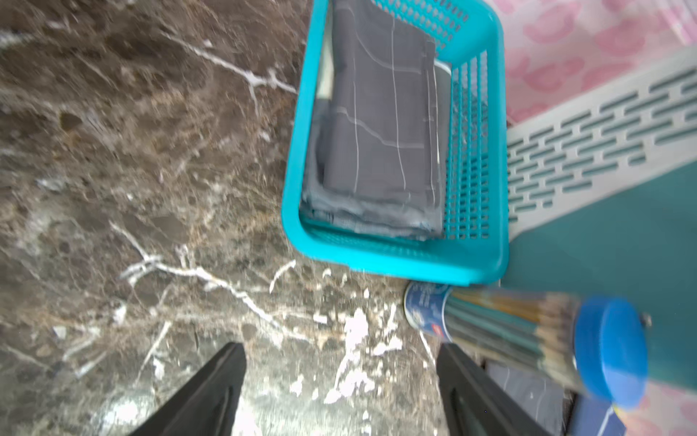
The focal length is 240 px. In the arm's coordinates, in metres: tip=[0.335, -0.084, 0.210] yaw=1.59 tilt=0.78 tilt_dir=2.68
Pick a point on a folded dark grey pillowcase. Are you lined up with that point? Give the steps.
Folded dark grey pillowcase: at (380, 124)
Where the gripper would land, going straight down: (267, 301)
Gap right in the image ≈ 0.098 m
Gap up in the image ≈ 0.178 m
Image right, in the arm's axes = (cos(yaw), sin(yaw)) = (cos(1.59), sin(1.59)) = (-0.019, 1.000)
Image up, in the arm's axes = (-sin(yaw), cos(yaw)) = (-1.000, -0.019)
Move = gap right × image right + gap up × image up = 0.098 × (-0.019, 1.000) + 0.178 × (-1.000, -0.019) = (-0.180, 0.095) m
New position = tip + move = (0.335, -0.084) + (-0.180, 0.095) = (0.155, 0.011) m
Distance to move = √((-0.180)² + 0.095²) = 0.204 m
Lined up (within 0.02 m)? 0.204 ≥ 0.02, so no
